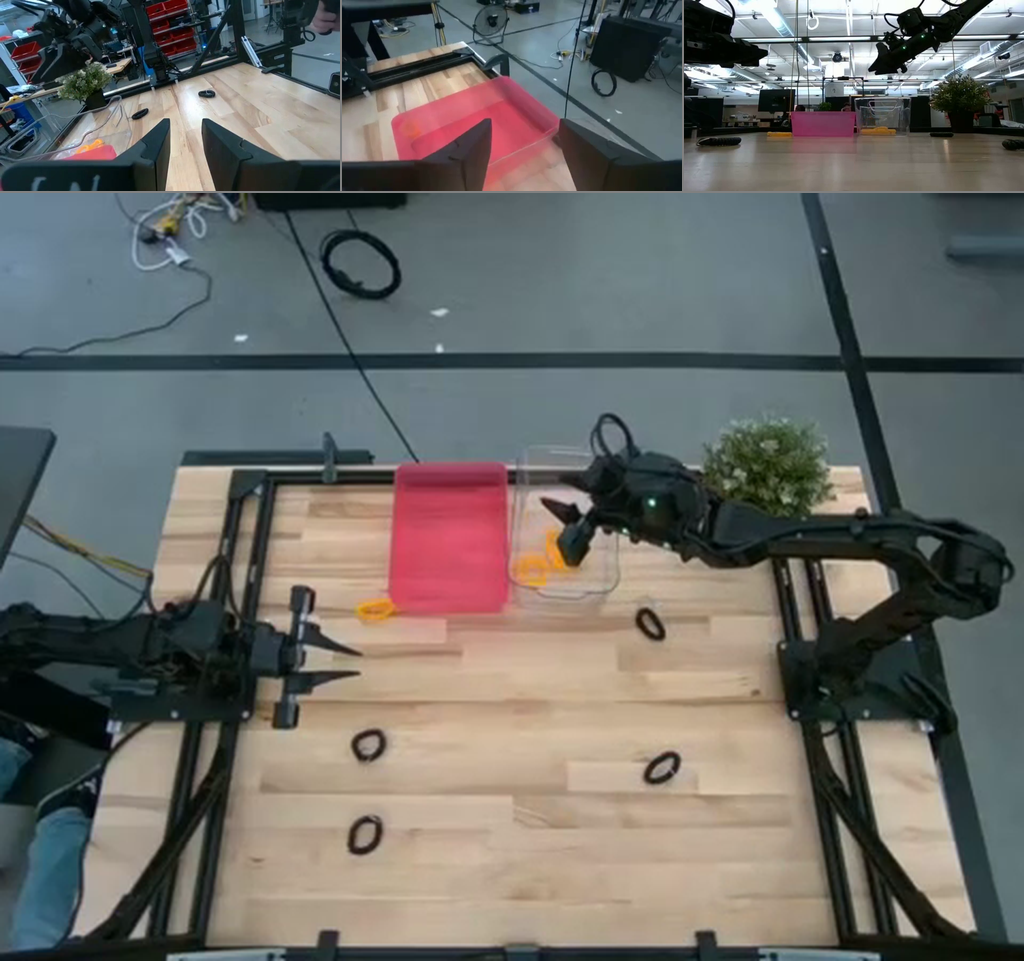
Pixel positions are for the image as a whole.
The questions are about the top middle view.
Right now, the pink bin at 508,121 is 28.2cm from the gripper tips.
